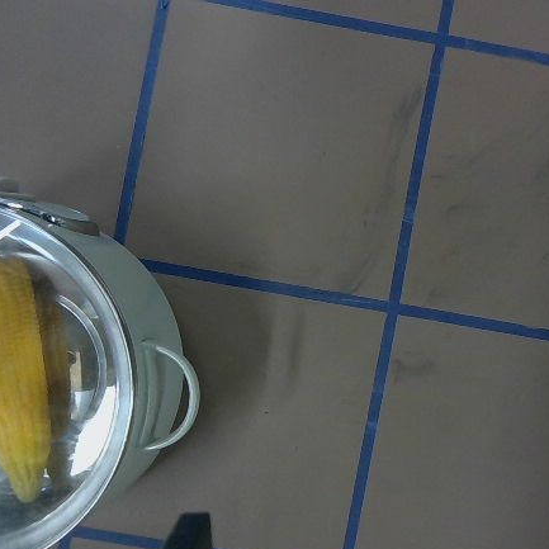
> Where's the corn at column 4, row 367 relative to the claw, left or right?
Left.
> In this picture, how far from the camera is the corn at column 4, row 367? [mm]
412 mm.
